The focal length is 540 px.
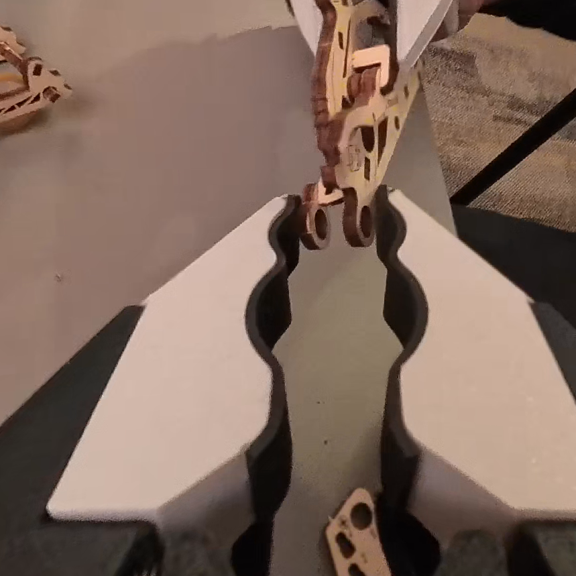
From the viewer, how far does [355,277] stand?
21.9cm

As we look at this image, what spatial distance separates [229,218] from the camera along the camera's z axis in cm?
21.1

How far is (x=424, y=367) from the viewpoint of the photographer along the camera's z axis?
3.18 inches

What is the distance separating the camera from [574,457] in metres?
0.067

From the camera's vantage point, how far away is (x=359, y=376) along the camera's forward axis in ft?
0.669

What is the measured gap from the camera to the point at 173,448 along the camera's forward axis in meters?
0.073

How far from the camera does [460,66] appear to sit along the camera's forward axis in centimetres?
138.4

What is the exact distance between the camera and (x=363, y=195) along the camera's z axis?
130 millimetres

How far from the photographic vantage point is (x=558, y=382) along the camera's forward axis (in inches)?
3.00
